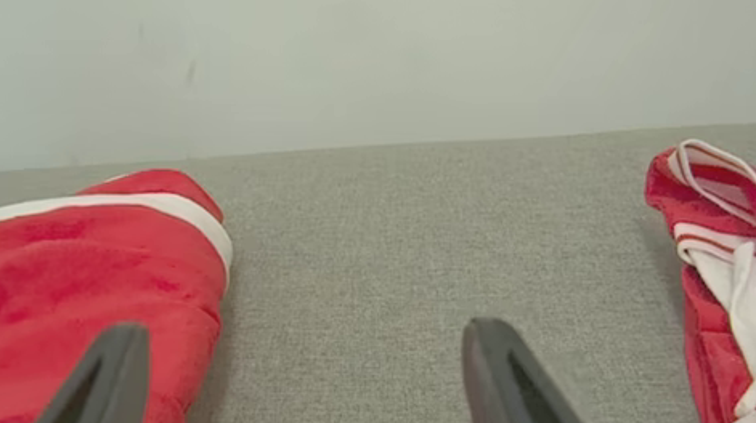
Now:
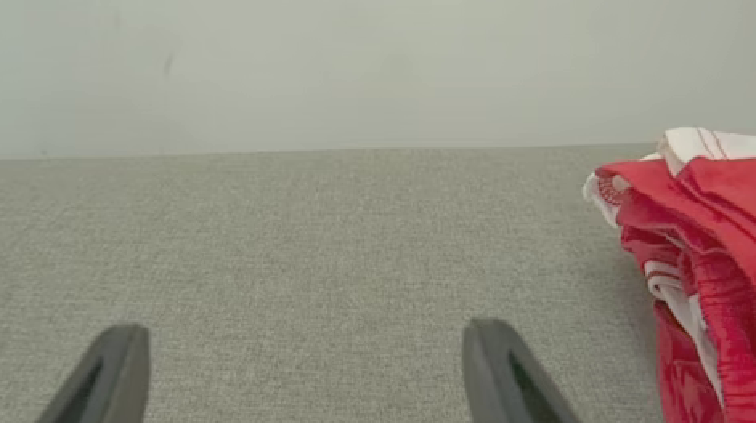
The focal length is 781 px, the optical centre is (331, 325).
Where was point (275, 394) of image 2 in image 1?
[300, 380]
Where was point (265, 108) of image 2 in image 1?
[288, 110]
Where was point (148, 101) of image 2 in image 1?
[173, 108]
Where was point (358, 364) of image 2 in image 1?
[382, 349]
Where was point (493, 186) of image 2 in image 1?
[515, 174]
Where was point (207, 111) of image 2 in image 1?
[232, 116]
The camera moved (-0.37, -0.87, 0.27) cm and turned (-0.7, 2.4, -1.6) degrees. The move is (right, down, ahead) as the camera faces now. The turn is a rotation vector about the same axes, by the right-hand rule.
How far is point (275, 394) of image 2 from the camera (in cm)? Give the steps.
Same point in image 1: (300, 380)
Lens distortion: small
Without the rotation = (300, 380) rotated by (0.7, -2.4, 1.6) degrees = (266, 369)
Disparity in y = 369 - 394 = -25 px
Pixels from centre = 369 - 325 = 44 px
Depth = (focal length * move down - pixels from centre * move ahead) / disparity = (781 * (-0.87) - 44 * 0.27) / (-25) = (-679.47 - 11.88) / (-25) = -691.35 / (-25) = 27.7 cm
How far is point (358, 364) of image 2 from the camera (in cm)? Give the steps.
Same point in image 1: (382, 349)
Lens distortion: small
Without the rotation = (382, 349) rotated by (0.7, -2.4, 1.6) degrees = (349, 340)
Disparity in y = 340 - 364 = -24 px
Pixels from centre = 340 - 325 = 15 px
Depth = (focal length * move down - pixels from centre * move ahead) / disparity = (781 * (-0.87) - 15 * 0.27) / (-24) = (-679.47 - 4.05) / (-24) = -683.52 / (-24) = 28.5 cm
